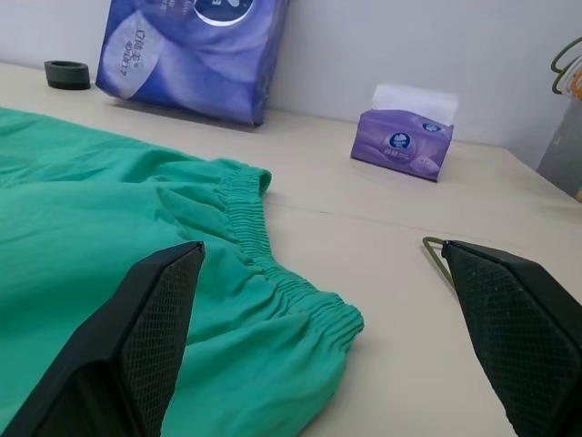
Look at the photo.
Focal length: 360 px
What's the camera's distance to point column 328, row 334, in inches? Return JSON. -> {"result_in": 7.2}
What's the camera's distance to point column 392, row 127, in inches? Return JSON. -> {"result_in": 18.0}
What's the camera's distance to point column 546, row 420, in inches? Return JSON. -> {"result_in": 2.4}
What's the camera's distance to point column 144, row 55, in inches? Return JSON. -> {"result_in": 19.7}
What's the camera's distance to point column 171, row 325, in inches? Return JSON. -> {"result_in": 3.1}
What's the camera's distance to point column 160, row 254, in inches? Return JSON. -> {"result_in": 3.5}
